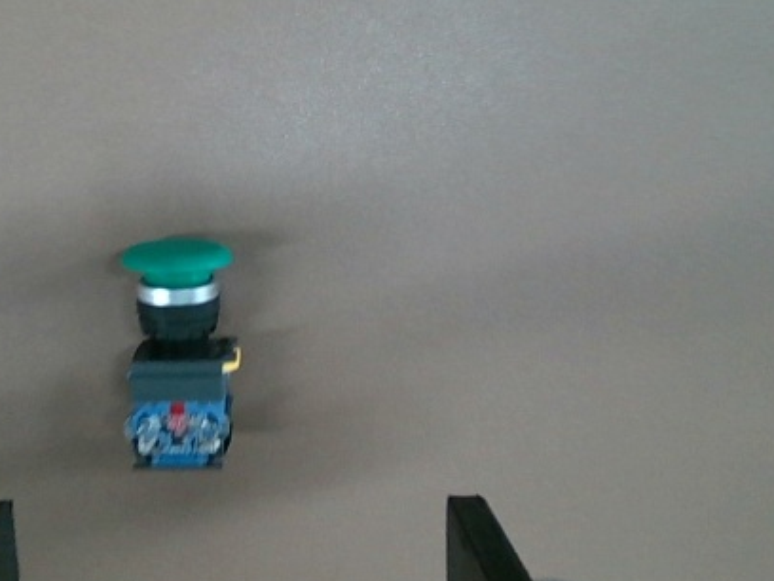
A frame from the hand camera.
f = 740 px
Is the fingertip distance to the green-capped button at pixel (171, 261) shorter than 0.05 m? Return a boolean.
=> false
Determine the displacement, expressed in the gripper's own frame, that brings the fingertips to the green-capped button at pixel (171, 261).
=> 0.025 m left, 0.043 m up, 0.094 m forward
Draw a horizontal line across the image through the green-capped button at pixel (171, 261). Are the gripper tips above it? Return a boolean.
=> false
